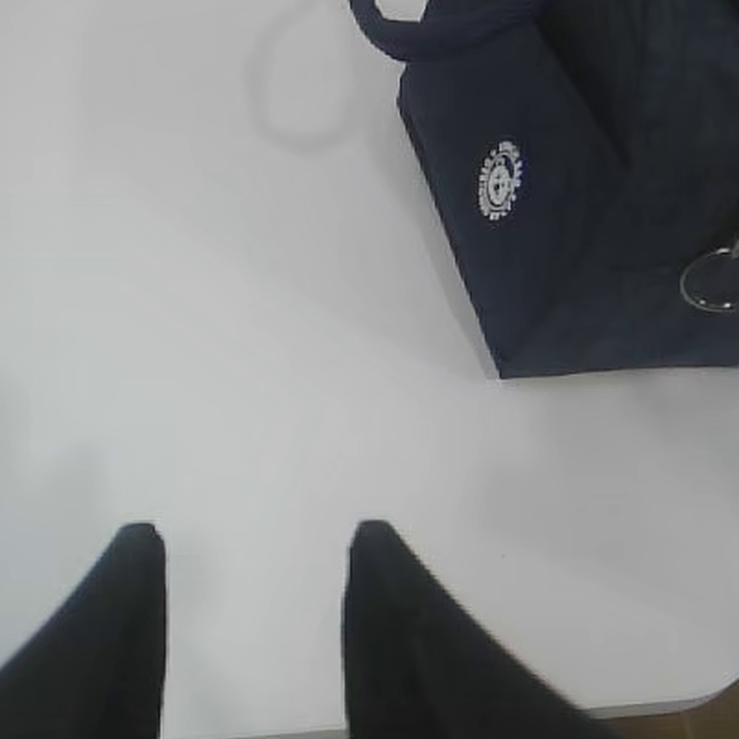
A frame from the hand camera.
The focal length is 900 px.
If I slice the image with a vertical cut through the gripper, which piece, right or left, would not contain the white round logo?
left
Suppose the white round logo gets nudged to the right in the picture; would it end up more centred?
no
